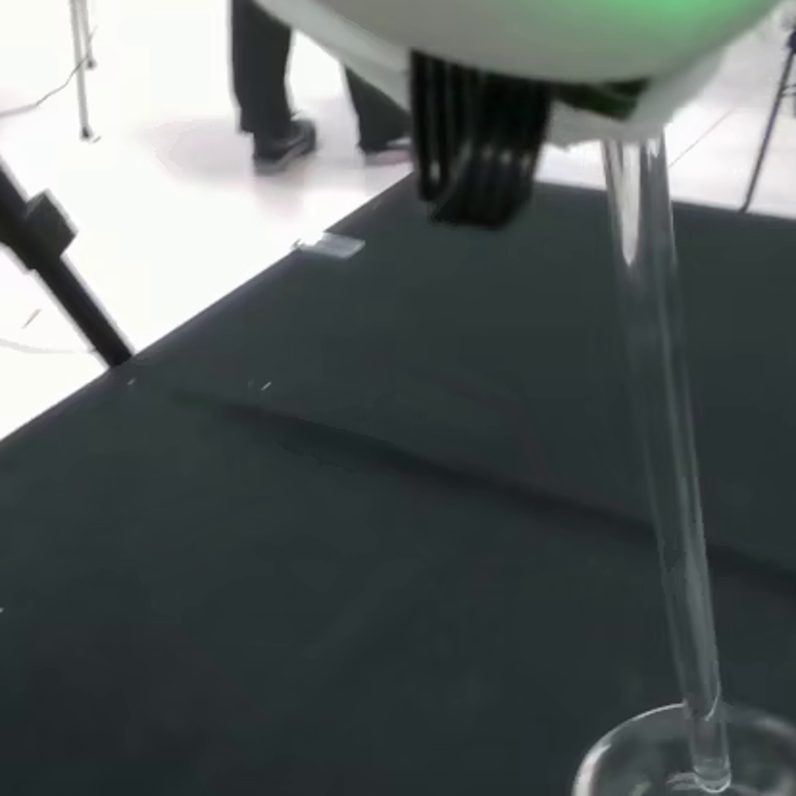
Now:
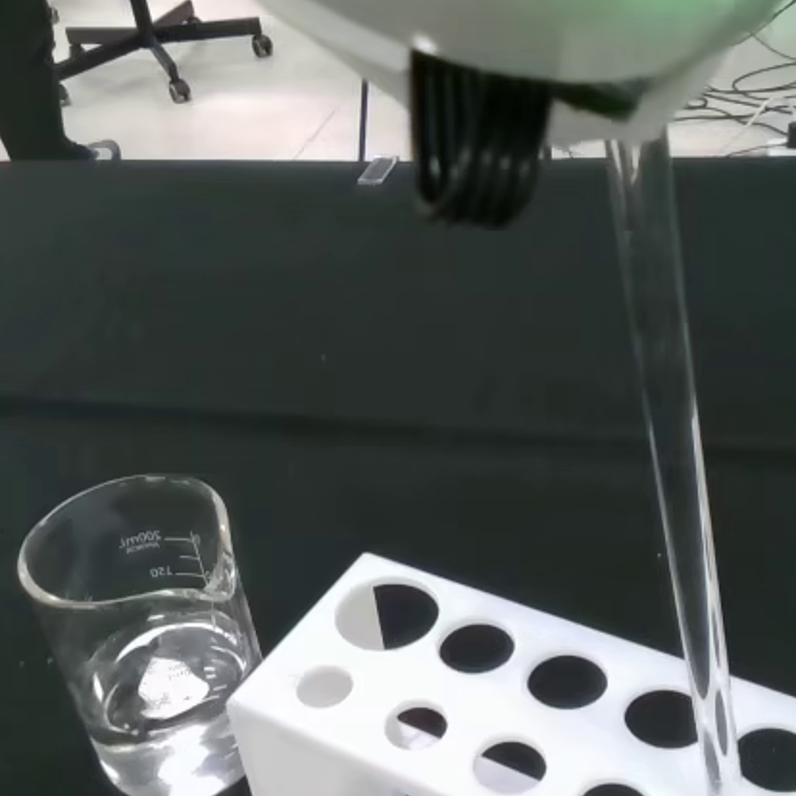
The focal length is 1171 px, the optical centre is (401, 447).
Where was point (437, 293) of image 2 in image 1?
out of view
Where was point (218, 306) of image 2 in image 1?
[696, 392]
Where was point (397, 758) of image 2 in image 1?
out of view
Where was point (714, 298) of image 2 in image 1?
out of view
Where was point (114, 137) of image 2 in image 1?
hidden
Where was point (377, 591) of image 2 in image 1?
out of view
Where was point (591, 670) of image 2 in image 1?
out of view
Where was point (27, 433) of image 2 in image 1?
[477, 515]
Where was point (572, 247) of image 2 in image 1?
out of view
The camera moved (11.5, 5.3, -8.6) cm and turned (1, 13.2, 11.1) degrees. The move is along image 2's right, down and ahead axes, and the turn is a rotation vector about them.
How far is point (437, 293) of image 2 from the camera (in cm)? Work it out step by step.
Match in image 1: out of view, so can't triangulate
Depth by eye ≈ 69.9 cm
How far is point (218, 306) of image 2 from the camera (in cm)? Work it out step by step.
Match in image 1: (696, 392)
Lens distortion: small
Corrected for the turn = (696, 392) rotated by (-1, -13.2, -11.1) degrees = (408, 385)
Shift in x = 408 - 218 = 190 px
Pixels from centre = 408 - 401 = 7 px
Depth = (focal length × move right - pixels from centre × move ahead) / shift = (1171 × 11.5 - 7 × (-8.6)) / 190 = (13466.5 - (-60.2)) / 190 = 13526.7 / 190 = 71.2 cm
